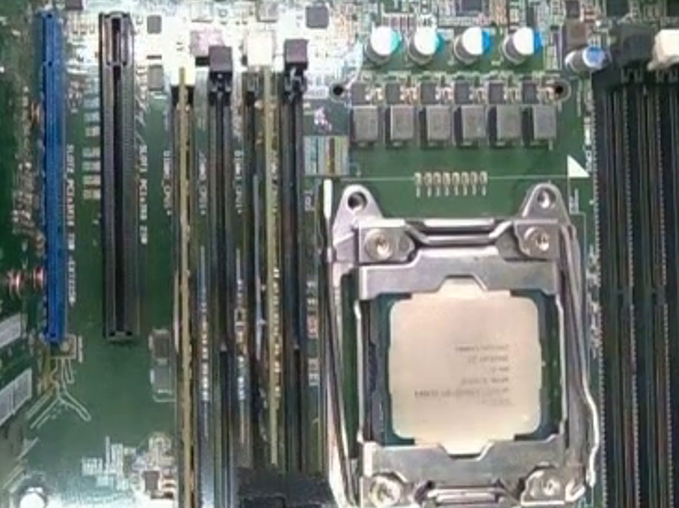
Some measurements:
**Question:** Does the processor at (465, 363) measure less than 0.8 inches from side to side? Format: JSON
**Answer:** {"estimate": false}

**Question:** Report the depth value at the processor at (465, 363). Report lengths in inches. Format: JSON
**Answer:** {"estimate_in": 8.1}

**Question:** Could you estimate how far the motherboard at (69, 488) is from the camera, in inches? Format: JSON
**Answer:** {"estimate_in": 8.1}

